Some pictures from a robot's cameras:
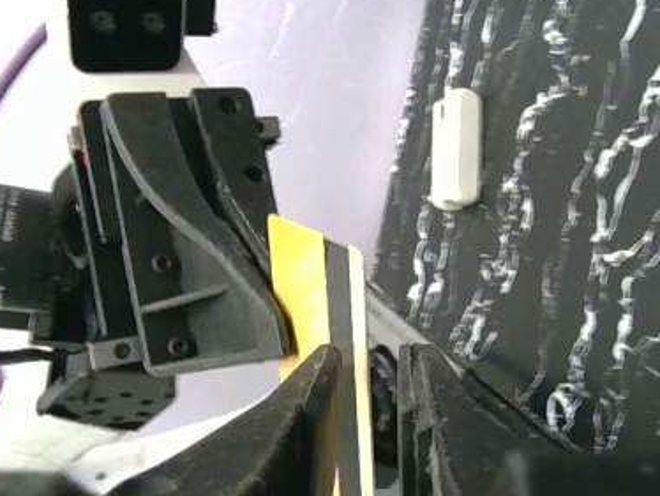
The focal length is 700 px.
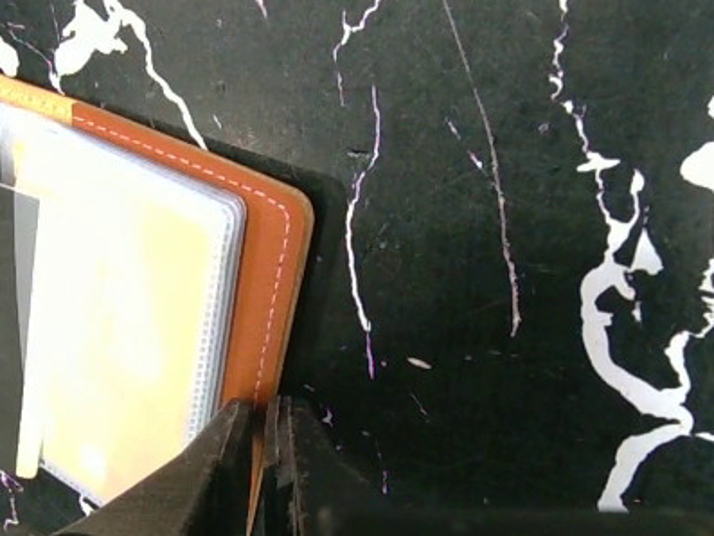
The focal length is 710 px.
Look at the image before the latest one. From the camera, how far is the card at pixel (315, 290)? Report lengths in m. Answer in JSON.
{"estimate_m": 0.173}

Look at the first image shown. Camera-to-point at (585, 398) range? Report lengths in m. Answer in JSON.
{"estimate_m": 0.436}

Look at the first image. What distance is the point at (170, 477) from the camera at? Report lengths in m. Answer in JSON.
{"estimate_m": 0.079}

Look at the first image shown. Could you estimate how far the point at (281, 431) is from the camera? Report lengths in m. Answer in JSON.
{"estimate_m": 0.096}

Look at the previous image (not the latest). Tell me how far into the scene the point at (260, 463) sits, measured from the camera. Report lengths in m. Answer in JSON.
{"estimate_m": 0.084}

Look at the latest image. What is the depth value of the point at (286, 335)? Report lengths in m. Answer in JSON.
{"estimate_m": 0.139}

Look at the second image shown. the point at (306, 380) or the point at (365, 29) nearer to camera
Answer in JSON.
{"estimate": "point at (365, 29)"}

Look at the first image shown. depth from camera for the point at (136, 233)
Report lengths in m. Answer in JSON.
{"estimate_m": 0.248}

